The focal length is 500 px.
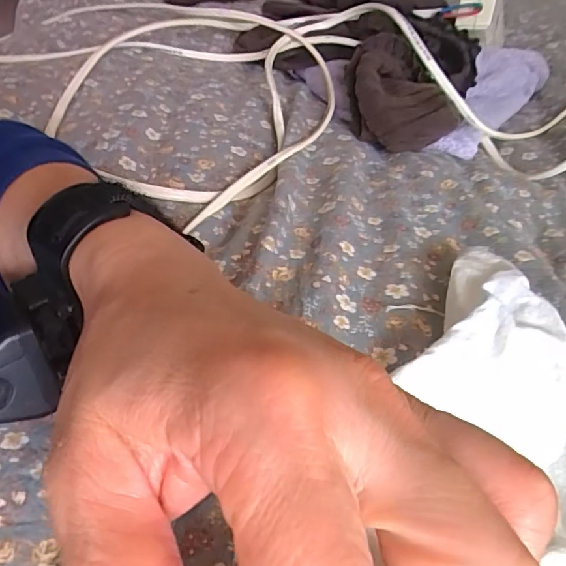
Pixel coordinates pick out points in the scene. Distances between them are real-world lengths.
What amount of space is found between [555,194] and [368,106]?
0.166 metres

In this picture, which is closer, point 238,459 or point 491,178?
point 238,459

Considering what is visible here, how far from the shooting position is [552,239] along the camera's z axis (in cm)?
35.7

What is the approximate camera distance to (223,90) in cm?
47.3

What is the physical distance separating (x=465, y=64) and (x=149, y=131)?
1.005ft

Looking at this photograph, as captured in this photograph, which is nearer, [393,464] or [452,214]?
[393,464]

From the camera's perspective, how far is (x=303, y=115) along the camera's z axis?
455 millimetres

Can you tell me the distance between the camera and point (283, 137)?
16.69 inches

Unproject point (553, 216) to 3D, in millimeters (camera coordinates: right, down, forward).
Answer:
(206, -50, 380)

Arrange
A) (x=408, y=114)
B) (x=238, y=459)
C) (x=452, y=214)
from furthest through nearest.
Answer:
1. (x=408, y=114)
2. (x=452, y=214)
3. (x=238, y=459)

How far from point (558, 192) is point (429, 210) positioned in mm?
131

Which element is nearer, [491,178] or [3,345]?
[3,345]

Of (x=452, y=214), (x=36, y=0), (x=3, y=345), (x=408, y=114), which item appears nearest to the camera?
(x=3, y=345)

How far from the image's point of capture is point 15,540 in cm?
17.5

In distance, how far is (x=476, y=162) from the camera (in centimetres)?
43.4

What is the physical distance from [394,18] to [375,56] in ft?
0.216

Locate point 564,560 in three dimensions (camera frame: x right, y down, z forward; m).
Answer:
(0.093, 0.091, 0.165)

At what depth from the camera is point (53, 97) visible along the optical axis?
0.424 metres

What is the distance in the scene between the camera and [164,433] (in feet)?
0.321

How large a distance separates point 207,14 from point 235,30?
0.117 feet

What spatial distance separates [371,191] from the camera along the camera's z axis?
1.216 feet

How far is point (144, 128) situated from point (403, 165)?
21.1 centimetres

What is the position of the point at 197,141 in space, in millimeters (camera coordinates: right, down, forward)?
(-67, -112, 389)
